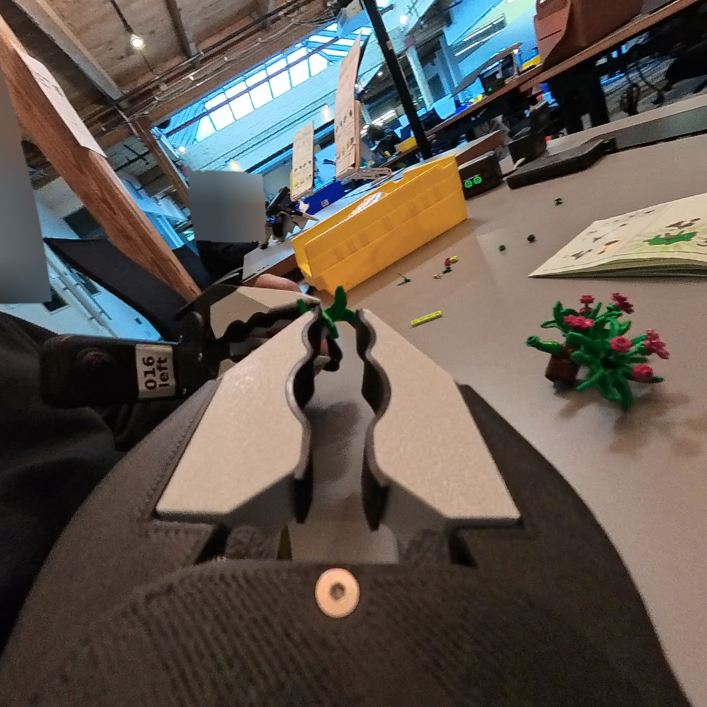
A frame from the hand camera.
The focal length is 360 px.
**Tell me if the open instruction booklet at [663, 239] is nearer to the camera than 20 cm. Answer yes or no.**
No.

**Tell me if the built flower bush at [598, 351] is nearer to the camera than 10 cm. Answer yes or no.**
No.

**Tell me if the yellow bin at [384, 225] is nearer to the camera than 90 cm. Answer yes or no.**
Yes.

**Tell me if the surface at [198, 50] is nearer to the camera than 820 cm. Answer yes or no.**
Yes.

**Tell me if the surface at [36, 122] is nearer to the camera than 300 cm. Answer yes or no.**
Yes.

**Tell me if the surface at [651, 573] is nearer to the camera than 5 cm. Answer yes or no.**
No.

